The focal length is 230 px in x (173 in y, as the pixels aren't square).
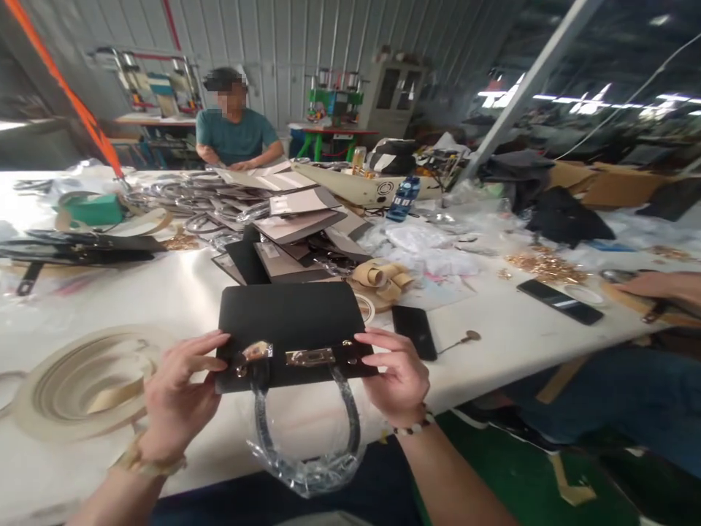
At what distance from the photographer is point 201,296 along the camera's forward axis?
469mm

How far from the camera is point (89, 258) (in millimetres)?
421

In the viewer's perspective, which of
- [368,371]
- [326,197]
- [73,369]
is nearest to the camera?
[368,371]

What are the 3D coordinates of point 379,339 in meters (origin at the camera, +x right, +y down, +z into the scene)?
(0.032, 0.121, 0.285)

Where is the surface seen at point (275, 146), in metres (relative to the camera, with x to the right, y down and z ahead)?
(-0.519, -1.079, 1.536)

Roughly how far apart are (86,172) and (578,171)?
1.855m

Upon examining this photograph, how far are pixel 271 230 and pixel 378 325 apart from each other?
36.6 cm

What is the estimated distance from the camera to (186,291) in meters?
0.472

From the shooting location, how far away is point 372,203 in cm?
101.8

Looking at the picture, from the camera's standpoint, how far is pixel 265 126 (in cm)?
138.3

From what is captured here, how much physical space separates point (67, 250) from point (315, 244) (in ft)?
1.924

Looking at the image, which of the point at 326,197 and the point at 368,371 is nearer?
the point at 368,371

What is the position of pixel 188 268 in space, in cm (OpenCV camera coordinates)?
(-41.8, 1.9, 53.3)

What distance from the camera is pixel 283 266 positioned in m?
0.526

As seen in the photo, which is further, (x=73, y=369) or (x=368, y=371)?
(x=73, y=369)

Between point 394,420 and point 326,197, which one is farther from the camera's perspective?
point 326,197

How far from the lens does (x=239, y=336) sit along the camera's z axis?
253mm

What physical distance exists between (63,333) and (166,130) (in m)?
3.814

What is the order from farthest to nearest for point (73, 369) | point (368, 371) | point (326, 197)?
point (326, 197)
point (73, 369)
point (368, 371)

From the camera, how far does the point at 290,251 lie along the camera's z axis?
558 mm

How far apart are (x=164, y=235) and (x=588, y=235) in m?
1.529

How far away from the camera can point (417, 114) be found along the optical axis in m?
4.469

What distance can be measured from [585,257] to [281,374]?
1.061m
